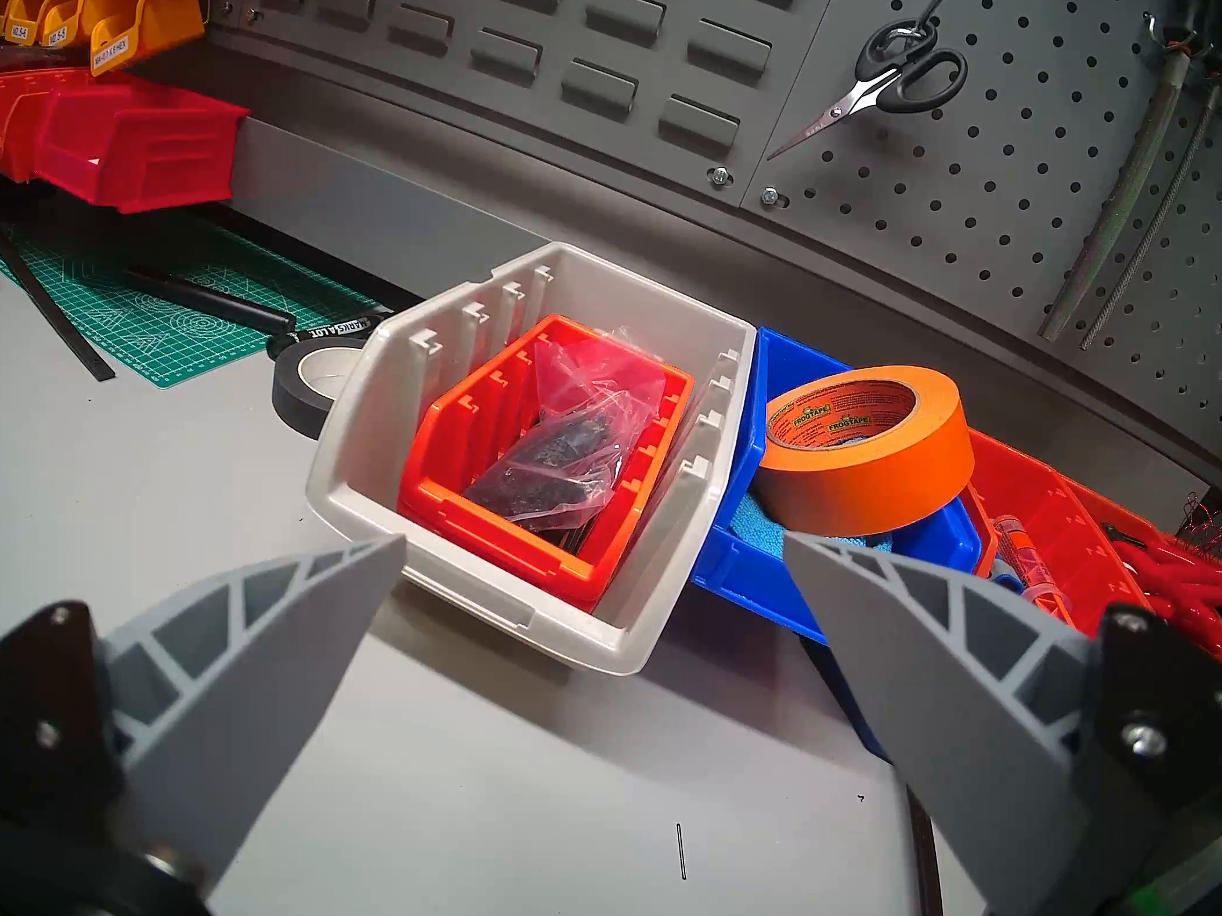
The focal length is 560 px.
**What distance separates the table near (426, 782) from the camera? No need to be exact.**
about 21 cm

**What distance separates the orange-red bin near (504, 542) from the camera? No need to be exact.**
about 25 cm

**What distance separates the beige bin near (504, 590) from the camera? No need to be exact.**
about 21 cm

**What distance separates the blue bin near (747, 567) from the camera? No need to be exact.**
about 23 cm

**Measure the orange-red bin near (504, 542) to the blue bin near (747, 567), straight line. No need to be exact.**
about 10 cm

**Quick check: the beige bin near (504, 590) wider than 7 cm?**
yes

